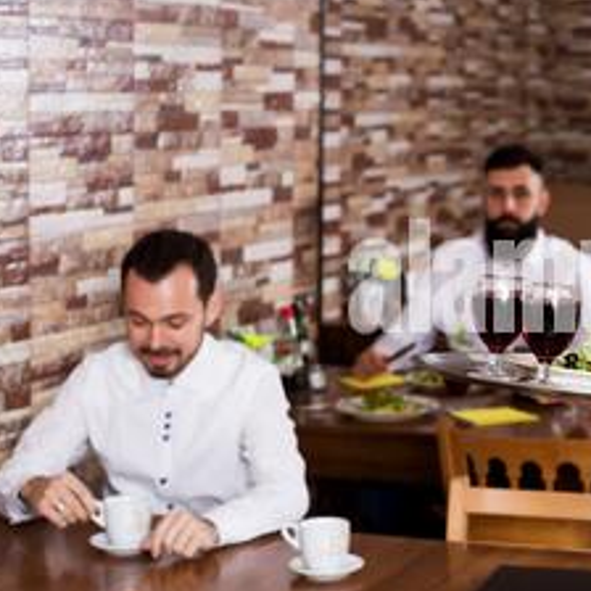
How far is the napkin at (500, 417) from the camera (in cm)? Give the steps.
Edge pixels: (453, 418), (535, 414)
Actual span ~ 20.1 cm
Span in pixels = sqrt((535 - 453)**2 + (418 - 414)**2) = 82 px
Focal length ~ 1630 px
Depth = focal length * actual span / span in pixels = 1630 * 20.1 / 82 = 399.5 cm
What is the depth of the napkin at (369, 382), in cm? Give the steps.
Edge pixels: (341, 384), (406, 379)
Actual span ~ 17.5 cm
Span in pixels = sqrt((406 - 341)**2 + (384 - 379)**2) = 65 px
Depth = focal length * actual span / span in pixels = 1630 * 17.5 / 65 = 438.8 cm
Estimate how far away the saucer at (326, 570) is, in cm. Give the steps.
Edge pixels: (288, 568), (364, 564)
Actual span ~ 12.6 cm
Span in pixels = sqrt((364 - 288)**2 + (568 - 564)**2) = 76 px
Depth = focal length * actual span / span in pixels = 1630 * 12.6 / 76 = 270.2 cm
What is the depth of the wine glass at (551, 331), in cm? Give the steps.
Edge pixels: (550, 284), (544, 381)
Actual span ~ 13.6 cm
Span in pixels = sqrt((550 - 544)**2 + (381 - 284)**2) = 97 px
Depth = focal length * actual span / span in pixels = 1630 * 13.6 / 97 = 228.5 cm
